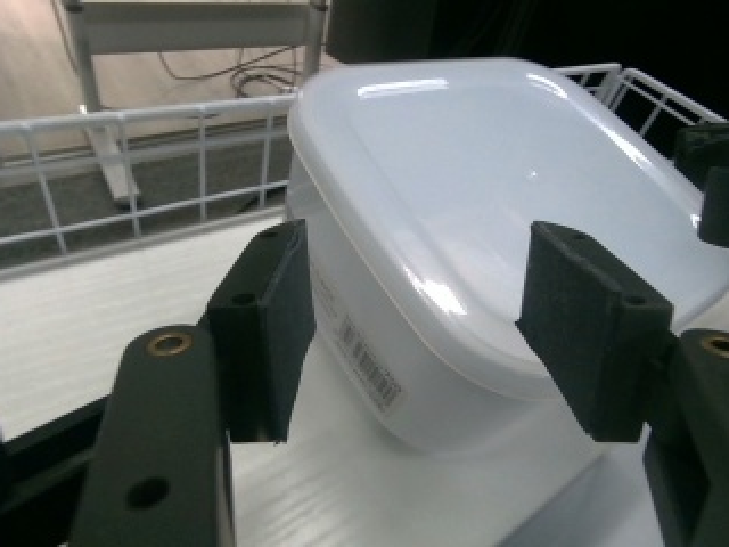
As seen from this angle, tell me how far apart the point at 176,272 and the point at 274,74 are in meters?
1.96

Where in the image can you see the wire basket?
(74, 172)

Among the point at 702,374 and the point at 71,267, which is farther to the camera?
the point at 71,267

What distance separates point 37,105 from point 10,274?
160.7 cm

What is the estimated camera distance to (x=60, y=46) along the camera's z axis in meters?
1.98

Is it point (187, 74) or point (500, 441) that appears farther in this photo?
point (187, 74)

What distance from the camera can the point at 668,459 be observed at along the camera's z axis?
7.3cm

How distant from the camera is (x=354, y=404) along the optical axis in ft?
1.21

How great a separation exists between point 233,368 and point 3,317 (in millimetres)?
374

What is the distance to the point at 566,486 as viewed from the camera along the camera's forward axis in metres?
0.37

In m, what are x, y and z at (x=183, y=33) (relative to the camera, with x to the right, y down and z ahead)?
(-0.552, -0.735, 1.527)

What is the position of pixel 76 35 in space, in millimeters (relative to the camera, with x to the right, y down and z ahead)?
(-792, -656, 1385)

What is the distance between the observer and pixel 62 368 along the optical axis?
35.2cm

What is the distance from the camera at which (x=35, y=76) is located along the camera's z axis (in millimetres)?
1799

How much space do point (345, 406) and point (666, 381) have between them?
1.014 ft

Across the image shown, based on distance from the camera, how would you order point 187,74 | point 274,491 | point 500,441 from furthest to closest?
point 187,74, point 500,441, point 274,491

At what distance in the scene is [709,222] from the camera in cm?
14.0

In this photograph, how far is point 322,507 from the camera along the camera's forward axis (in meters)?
0.32
